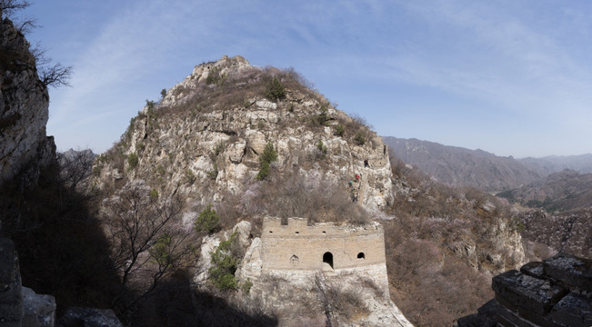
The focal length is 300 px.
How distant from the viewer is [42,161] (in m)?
12.6

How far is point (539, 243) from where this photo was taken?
44312mm

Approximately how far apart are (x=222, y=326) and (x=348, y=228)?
671cm

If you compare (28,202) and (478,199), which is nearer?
(28,202)

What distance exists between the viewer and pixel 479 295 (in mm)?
18219

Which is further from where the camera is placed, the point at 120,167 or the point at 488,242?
the point at 120,167

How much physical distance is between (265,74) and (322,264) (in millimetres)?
25921

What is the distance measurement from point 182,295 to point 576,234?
6116 centimetres

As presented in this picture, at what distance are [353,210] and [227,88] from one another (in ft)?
78.3

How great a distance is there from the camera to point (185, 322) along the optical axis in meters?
12.3

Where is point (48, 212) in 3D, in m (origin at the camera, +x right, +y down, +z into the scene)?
(-8.88, 1.75, 10.69)

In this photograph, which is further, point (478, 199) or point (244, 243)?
point (478, 199)

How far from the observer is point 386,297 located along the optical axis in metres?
13.7

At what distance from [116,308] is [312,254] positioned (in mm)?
7706

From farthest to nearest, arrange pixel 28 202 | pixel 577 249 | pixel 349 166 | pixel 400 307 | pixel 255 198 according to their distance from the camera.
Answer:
pixel 577 249 > pixel 349 166 > pixel 255 198 > pixel 400 307 > pixel 28 202

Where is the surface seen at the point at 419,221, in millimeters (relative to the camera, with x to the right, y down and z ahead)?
(9953, 4647, 23953)

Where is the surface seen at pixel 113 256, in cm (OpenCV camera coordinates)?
(-705, 359, 1148)

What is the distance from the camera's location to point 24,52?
38.3 ft

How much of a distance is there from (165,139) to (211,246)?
18062 mm

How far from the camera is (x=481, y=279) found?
789 inches

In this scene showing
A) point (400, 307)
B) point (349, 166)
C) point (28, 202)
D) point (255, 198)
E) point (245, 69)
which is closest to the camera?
point (28, 202)

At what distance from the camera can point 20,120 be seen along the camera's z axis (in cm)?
1046

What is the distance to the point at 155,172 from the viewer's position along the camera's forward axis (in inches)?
1150
